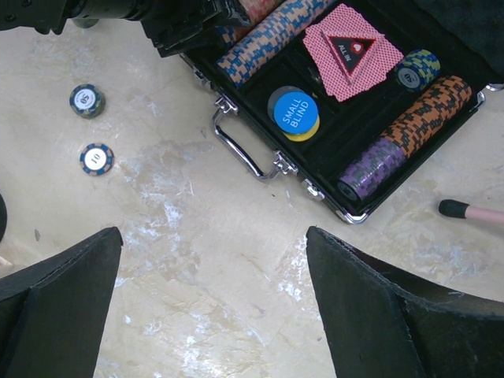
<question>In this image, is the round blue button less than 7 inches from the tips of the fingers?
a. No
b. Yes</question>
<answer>a</answer>
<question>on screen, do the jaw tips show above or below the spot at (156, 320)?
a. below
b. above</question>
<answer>b</answer>
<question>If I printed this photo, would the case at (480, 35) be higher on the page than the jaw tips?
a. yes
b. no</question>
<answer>a</answer>
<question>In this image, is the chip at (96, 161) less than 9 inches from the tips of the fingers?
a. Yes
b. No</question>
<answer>b</answer>
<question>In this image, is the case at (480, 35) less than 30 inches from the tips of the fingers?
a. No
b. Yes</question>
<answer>b</answer>
